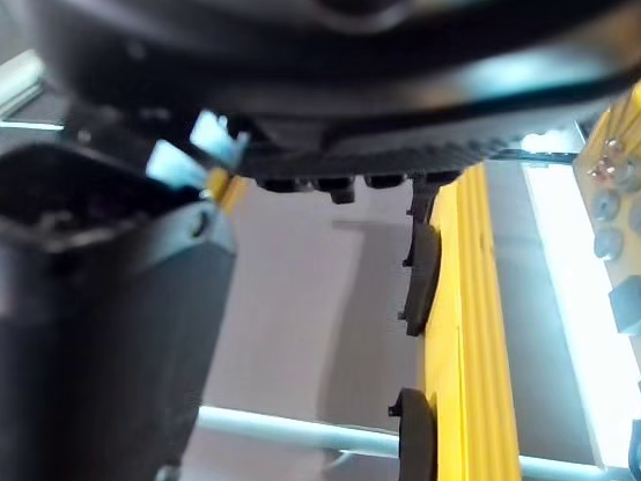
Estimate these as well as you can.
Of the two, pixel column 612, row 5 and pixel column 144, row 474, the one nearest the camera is pixel column 612, row 5.
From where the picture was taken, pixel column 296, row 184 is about 0.109 m away.
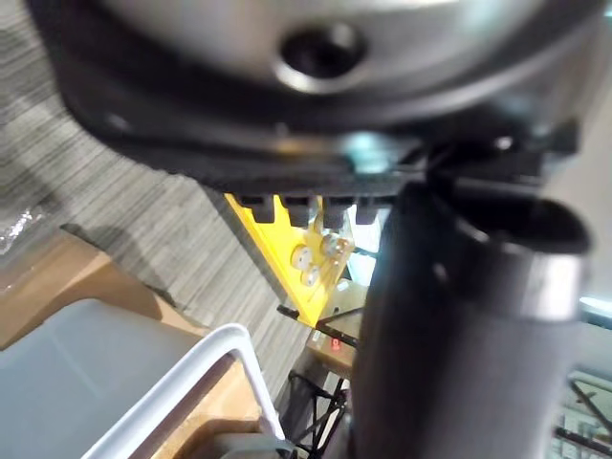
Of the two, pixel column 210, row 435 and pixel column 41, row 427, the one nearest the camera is pixel column 41, row 427.
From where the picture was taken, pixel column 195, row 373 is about 0.307 m away.
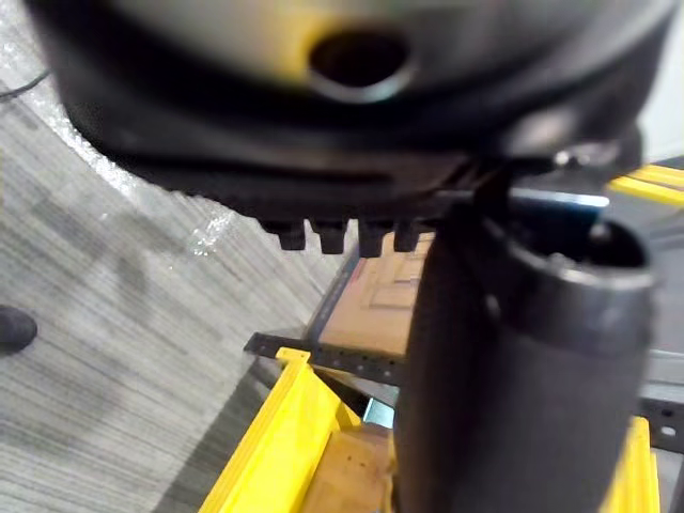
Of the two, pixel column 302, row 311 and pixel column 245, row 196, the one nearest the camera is pixel column 245, row 196.
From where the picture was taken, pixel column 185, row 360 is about 0.715 m away.
